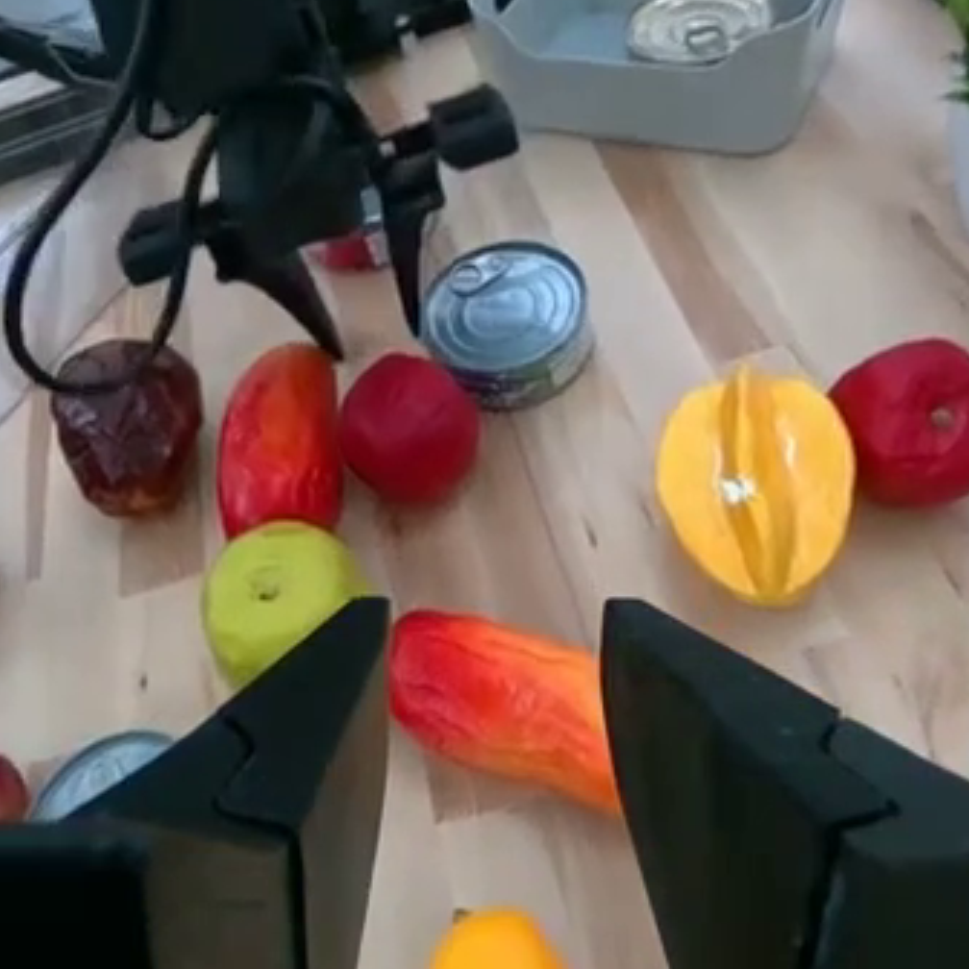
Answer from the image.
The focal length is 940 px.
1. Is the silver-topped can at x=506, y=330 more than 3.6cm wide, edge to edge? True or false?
True
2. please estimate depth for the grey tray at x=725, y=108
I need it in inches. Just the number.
20.0
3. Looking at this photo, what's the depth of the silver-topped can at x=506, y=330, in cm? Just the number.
45.7
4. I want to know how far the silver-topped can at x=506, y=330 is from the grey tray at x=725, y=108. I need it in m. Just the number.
0.187
